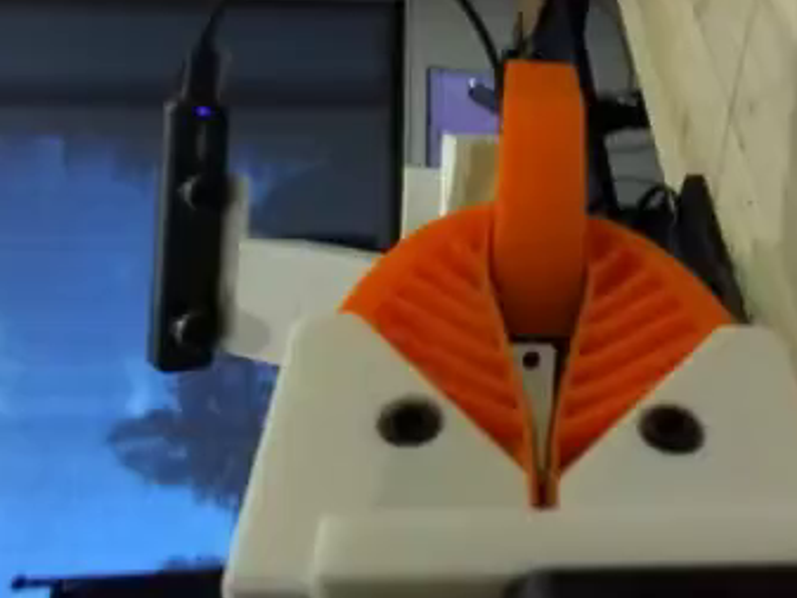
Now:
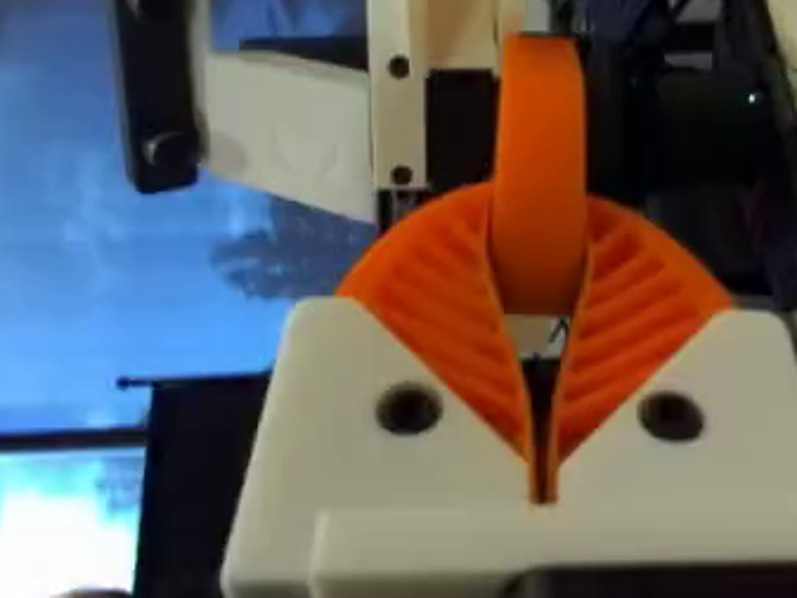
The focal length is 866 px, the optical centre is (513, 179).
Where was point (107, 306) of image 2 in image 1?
out of view
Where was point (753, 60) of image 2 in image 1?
[705, 264]
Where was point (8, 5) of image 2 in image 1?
out of view
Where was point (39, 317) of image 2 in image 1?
out of view
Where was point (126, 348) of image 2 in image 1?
[12, 531]
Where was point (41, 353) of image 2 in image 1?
out of view
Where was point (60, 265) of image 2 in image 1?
out of view
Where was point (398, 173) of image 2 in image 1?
hidden
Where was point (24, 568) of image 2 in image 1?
out of view
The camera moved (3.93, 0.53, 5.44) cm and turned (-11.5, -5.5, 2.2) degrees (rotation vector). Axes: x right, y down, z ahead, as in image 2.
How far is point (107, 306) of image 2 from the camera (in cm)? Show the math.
In image 1: out of view, so can't triangulate
Estimated depth: about 213.0 cm
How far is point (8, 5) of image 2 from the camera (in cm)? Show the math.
In image 1: out of view, so can't triangulate
Estimated depth: about 232.8 cm
